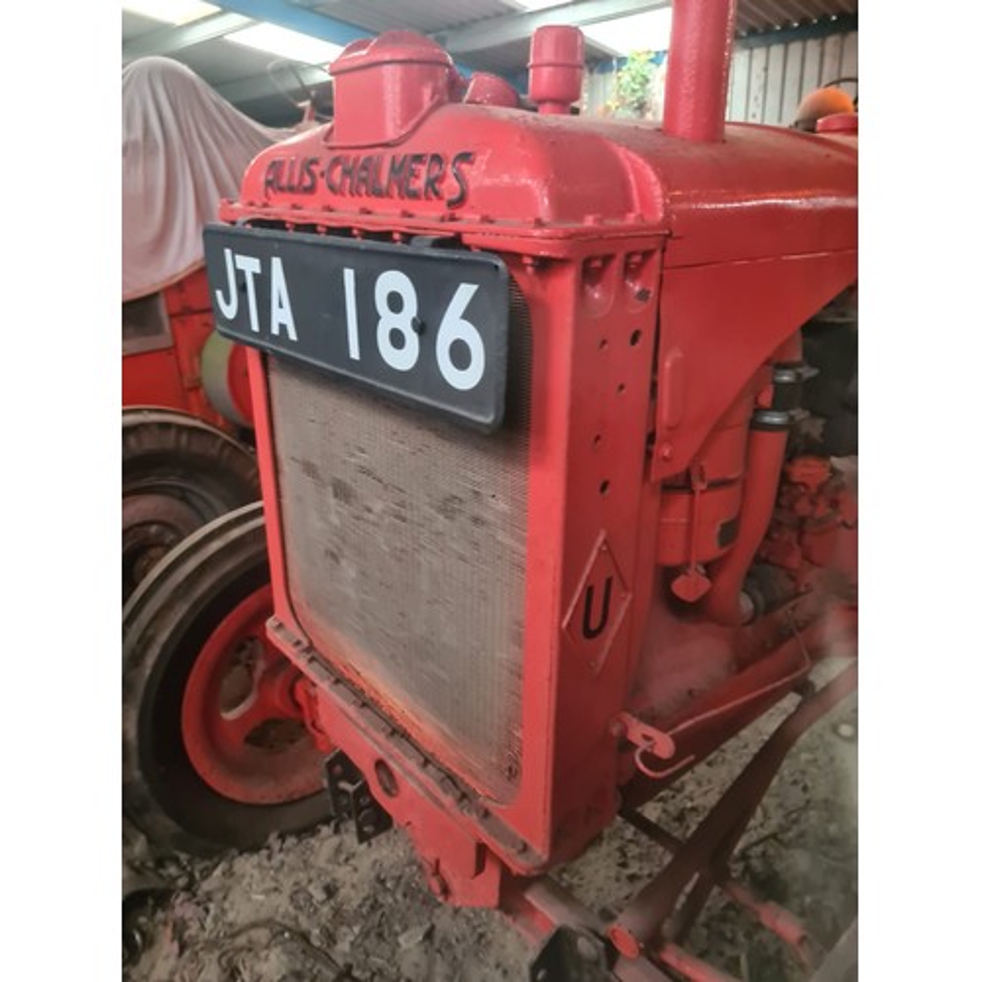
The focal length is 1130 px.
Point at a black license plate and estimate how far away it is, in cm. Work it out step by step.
Position in the image: (370, 313)
Edges: (205, 262), (507, 352)
Span in the image = sqrt((507 - 205)**2 + (352 - 262)**2) = 315 px
Actual span ~ 42.0 cm
Distance = focal length * actual span / span in the image = 1130 * 42.0 / 315 = 150.7 cm
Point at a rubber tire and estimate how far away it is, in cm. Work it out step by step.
Position in the image: (162, 688)
Edges: (193, 853), (197, 531)
Span in the image = sqrt((197 - 193)**2 + (853 - 531)**2) = 322 px
Actual span ~ 64.4 cm
Distance = focal length * actual span / span in the image = 1130 * 64.4 / 322 = 226.0 cm
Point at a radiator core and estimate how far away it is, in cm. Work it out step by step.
Position in the image: (413, 554)
Edges: (362, 389), (491, 794)
Span in the image = sqrt((491 - 362)**2 + (794 - 389)**2) = 425 px
Actual span ~ 65.6 cm
Distance = focal length * actual span / span in the image = 1130 * 65.6 / 425 = 174.4 cm
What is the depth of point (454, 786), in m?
1.774
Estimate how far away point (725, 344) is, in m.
1.552
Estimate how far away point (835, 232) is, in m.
1.674
